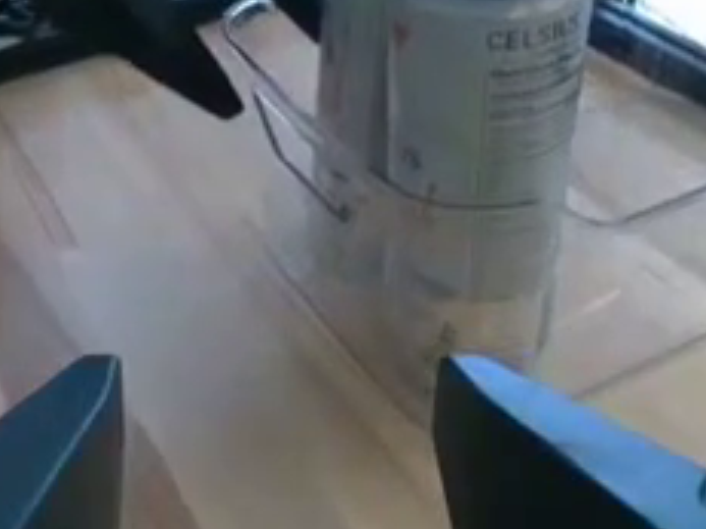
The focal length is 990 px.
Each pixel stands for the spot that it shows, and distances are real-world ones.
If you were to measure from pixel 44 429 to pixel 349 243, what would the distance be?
0.301m

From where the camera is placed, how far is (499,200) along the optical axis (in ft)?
0.990

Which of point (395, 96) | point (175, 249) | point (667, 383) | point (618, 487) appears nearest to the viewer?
point (618, 487)

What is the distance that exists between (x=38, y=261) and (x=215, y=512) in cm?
16.1

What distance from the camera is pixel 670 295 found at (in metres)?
0.414

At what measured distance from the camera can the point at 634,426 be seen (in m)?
0.362

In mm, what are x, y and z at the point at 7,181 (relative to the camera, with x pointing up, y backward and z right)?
(42, -482, -174)

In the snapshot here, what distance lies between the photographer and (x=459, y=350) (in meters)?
0.343

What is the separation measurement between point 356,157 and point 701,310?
0.153 m

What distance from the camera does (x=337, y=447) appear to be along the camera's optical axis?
35.4cm

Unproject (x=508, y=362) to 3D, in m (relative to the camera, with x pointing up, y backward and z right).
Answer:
(-0.033, -0.350, 0.051)

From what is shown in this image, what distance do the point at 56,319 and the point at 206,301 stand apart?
0.063 m

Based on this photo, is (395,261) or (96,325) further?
(96,325)

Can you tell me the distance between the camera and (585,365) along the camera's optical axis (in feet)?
1.259

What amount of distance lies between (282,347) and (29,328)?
0.106 metres

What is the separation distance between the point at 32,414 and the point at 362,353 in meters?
0.307

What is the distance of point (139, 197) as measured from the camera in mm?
469

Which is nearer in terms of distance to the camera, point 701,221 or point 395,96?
point 395,96

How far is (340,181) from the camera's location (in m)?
0.365

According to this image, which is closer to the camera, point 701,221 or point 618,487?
point 618,487

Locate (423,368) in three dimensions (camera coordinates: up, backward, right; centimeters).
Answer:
(-3.6, -35.6, 2.3)

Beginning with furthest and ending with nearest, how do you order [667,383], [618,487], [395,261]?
[667,383] → [395,261] → [618,487]

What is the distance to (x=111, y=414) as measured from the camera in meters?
0.092
